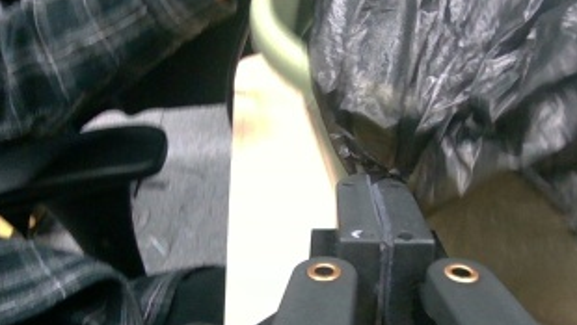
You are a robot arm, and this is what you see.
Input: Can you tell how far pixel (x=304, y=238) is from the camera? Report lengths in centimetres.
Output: 31.7 centimetres
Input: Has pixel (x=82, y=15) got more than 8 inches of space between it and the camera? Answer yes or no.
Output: yes
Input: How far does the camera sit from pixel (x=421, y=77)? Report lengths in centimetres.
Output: 9.9 centimetres
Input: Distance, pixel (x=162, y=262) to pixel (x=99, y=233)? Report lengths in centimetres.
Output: 74.5 centimetres
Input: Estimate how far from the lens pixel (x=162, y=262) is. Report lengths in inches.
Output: 48.1 inches
